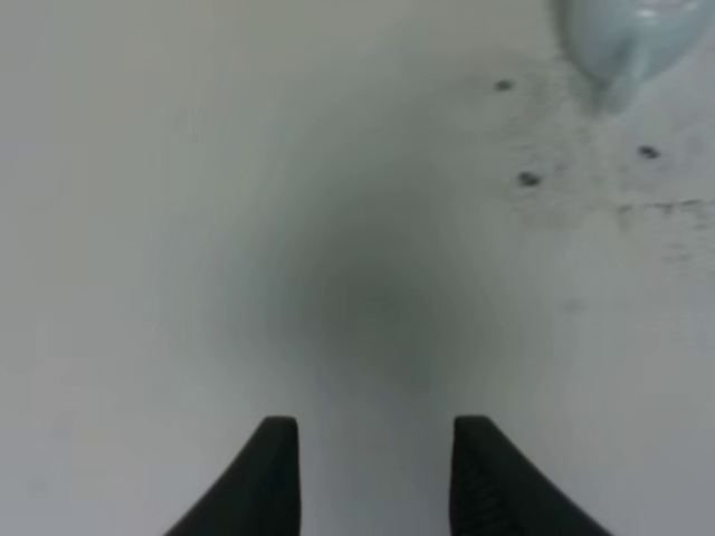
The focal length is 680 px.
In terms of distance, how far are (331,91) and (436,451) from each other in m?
0.22

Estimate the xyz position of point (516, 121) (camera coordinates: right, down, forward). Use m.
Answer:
(0.090, -0.089, 0.399)

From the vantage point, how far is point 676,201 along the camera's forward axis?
1.252 feet

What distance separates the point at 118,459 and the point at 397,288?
16.8 cm

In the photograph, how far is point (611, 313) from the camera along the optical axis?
0.36m

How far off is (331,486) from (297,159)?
0.601 ft

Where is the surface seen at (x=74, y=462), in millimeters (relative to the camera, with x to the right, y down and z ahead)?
(-147, 97, 347)

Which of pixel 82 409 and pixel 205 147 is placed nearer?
pixel 82 409

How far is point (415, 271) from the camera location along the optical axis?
373mm

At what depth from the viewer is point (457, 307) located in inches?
14.44

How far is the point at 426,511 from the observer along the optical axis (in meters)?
0.34

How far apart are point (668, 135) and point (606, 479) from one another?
0.648ft

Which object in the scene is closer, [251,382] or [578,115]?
[251,382]

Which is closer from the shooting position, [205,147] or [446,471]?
[446,471]

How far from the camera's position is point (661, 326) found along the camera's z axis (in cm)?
36.1

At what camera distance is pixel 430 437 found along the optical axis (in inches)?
13.64

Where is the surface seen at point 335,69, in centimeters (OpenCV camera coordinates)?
(-1.7, -12.3, 41.3)

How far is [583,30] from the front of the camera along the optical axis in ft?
1.21

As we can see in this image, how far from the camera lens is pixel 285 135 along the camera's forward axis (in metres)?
0.40

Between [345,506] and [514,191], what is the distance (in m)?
0.19

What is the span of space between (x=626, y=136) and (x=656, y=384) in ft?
0.47
